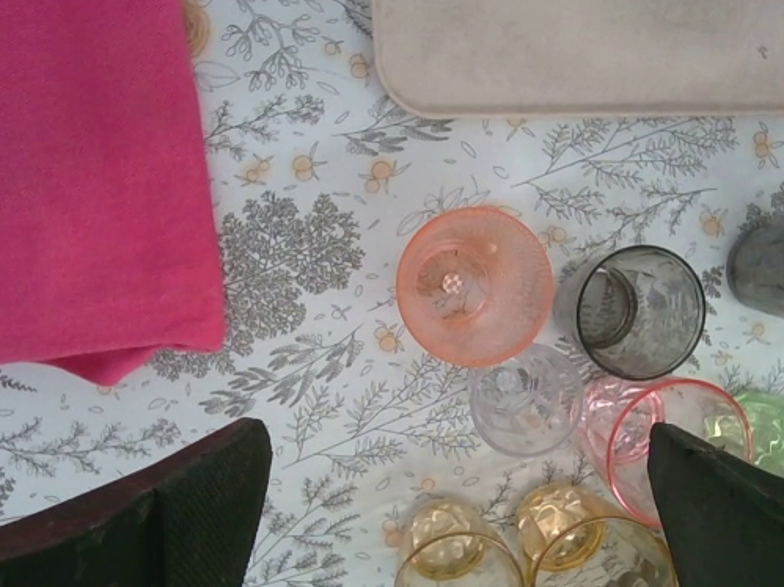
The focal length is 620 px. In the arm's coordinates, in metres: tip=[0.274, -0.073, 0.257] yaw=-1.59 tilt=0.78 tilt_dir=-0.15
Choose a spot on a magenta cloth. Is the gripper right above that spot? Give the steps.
Magenta cloth: at (88, 253)
Where the gripper would land: (411, 349)
Offset right in the picture ≈ -0.176 m
Offset up in the picture ≈ 0.059 m
Picture right, in the arm's axes = (cos(yaw), sin(yaw)) = (cos(-1.59), sin(-1.59)) = (-0.019, -1.000)
Picture up, in the arm's axes = (-sin(yaw), cos(yaw)) = (1.000, -0.019)
Move = offset right × picture right + offset up × picture up = -0.176 × (-0.019, -1.000) + 0.059 × (1.000, -0.019) = (0.062, 0.175) m
Goal = tip + move = (0.274, -0.073) + (0.062, 0.175) = (0.336, 0.102) m
Distance to move = √(0.062² + 0.175²) = 0.186 m
Lined up (within 0.02 m)? 0.186 ≥ 0.02, so no
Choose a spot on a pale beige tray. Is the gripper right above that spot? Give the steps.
Pale beige tray: at (468, 47)
Where the gripper would land: (411, 349)
Offset right in the picture ≈ 0.035 m
Offset up in the picture ≈ 0.186 m
Picture right, in the arm's axes = (cos(yaw), sin(yaw)) = (cos(-1.59), sin(-1.59)) = (-0.019, -1.000)
Picture up, in the arm's axes = (-sin(yaw), cos(yaw)) = (1.000, -0.019)
Move = offset right × picture right + offset up × picture up = 0.035 × (-0.019, -1.000) + 0.186 × (1.000, -0.019) = (0.185, -0.039) m
Goal = tip + move = (0.274, -0.073) + (0.185, -0.039) = (0.459, -0.112) m
Distance to move = √(0.185² + (-0.039)²) = 0.189 m
Lined up (within 0.02 m)? 0.189 ≥ 0.02, so no
